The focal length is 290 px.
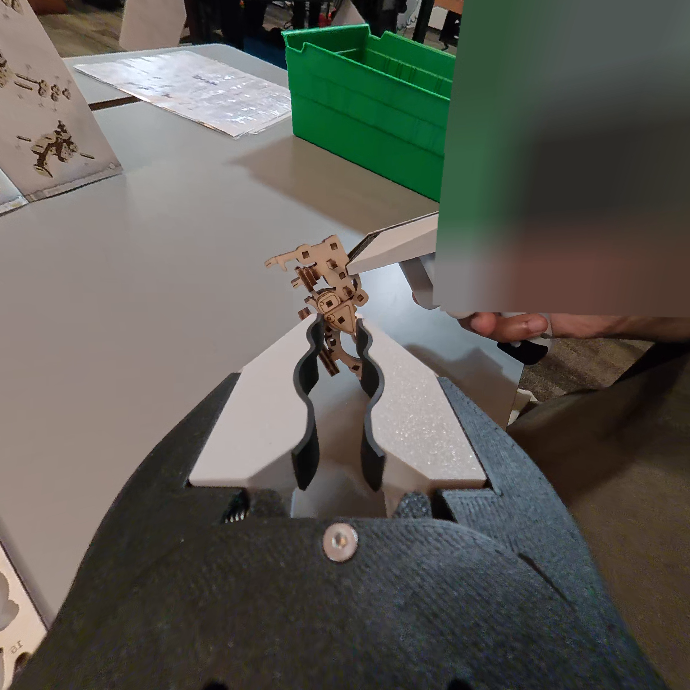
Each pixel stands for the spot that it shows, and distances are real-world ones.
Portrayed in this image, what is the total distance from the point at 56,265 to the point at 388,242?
259mm

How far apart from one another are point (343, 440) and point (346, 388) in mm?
37

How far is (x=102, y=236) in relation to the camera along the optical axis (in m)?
0.25

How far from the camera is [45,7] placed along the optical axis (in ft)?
8.31

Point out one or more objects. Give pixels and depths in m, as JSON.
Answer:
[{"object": "grey table", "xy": [149, 298], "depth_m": 0.223}, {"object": "laminated sheet", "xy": [187, 89], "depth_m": 0.449}, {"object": "propped instruction sheet", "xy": [48, 112], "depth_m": 0.249}, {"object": "green bin", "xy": [366, 112], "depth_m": 0.347}]

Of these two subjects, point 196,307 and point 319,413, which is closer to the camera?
point 319,413

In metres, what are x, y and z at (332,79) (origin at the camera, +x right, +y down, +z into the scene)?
(-0.015, -0.312, 0.340)

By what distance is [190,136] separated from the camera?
372 mm

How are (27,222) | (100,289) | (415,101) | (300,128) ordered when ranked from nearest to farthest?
(100,289) < (27,222) < (415,101) < (300,128)

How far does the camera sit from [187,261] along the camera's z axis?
0.25 metres

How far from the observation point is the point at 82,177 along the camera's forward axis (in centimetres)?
27.9

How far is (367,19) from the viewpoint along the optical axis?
2.48m

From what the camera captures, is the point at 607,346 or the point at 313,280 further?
the point at 607,346

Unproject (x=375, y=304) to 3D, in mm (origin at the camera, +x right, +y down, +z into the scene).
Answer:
(27, -36, 259)

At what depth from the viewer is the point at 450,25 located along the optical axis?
128.9cm

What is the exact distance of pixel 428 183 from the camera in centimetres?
37.0

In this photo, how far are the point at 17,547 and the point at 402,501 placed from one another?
0.621 ft

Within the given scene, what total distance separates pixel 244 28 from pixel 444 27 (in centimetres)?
168.6
